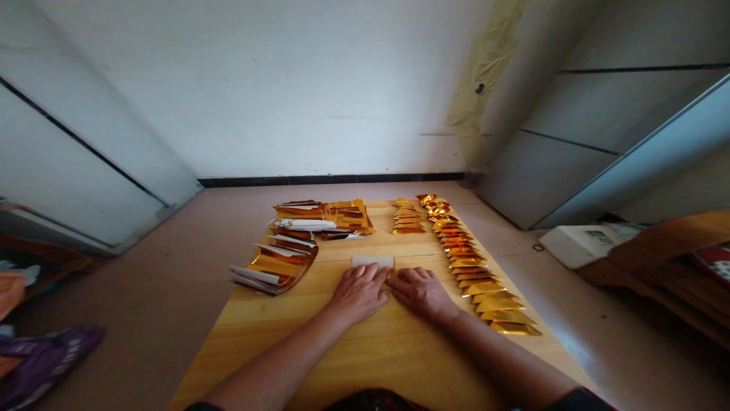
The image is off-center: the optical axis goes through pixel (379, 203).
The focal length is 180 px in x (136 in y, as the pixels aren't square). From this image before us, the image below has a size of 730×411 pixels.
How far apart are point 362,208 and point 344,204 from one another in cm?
6.5

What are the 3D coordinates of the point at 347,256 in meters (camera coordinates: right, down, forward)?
(-0.080, 0.178, 0.451)

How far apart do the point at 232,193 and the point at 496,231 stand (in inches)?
95.67

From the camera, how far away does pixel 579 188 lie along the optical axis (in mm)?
967

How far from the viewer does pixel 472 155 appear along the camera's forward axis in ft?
5.30

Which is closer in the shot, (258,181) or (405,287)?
(405,287)

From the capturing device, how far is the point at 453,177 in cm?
184.6

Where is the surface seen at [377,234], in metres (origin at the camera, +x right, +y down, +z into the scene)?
(-0.005, 0.120, 0.515)

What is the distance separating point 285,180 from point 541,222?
2050 millimetres

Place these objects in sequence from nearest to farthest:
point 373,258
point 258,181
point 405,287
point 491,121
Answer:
point 405,287, point 373,258, point 491,121, point 258,181

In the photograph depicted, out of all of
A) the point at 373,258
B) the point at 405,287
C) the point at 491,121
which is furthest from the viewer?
the point at 491,121

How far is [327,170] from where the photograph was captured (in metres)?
1.60

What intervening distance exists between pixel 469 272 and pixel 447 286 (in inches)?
2.90

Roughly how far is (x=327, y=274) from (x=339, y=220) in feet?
0.72

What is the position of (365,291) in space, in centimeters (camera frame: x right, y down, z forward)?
(-2.6, 22.2, 34.0)

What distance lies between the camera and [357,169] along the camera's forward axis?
165.2cm

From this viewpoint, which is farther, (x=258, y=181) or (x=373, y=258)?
(x=258, y=181)

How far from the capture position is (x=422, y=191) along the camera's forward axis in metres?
1.61

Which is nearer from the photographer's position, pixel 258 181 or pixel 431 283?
pixel 431 283

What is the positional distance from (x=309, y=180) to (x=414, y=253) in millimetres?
1545

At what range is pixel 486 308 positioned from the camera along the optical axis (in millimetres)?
350

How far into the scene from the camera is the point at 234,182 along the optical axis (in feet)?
5.36

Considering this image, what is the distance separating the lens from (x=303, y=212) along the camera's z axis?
0.56 m
